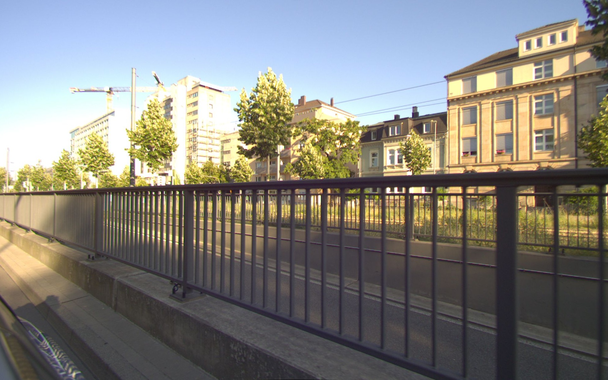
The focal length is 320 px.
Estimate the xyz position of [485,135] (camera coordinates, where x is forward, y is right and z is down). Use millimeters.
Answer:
(36681, 21640, -6015)

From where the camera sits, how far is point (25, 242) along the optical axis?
701 cm

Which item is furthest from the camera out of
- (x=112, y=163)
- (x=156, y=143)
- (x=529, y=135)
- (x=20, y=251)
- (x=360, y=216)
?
(x=529, y=135)

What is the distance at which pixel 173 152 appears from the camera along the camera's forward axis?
1926 centimetres

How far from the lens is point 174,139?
18967 millimetres

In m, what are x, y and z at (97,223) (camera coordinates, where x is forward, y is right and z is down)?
(4.40, -2.82, 0.46)

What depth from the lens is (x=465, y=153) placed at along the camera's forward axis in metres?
38.2

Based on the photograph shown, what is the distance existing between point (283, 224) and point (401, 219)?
11612 millimetres

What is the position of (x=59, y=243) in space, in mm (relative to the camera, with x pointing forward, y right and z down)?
(5984, -4553, 1016)

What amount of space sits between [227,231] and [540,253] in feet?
28.0

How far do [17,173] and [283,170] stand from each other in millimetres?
43620

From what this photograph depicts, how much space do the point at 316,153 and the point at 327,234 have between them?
2103 centimetres

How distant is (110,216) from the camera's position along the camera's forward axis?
13.4 feet

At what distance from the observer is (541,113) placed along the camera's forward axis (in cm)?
3338

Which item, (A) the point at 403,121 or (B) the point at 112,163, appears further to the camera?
(A) the point at 403,121

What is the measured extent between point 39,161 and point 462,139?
58.8 m

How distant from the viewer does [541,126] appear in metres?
33.3

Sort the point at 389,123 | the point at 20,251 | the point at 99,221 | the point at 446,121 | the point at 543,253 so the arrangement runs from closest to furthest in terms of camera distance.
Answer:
the point at 99,221, the point at 543,253, the point at 20,251, the point at 446,121, the point at 389,123

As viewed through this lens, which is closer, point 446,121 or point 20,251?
point 20,251

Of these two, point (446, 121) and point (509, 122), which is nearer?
point (509, 122)

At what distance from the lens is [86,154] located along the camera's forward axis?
964 inches

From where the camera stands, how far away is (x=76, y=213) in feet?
16.4

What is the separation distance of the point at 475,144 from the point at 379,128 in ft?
42.9
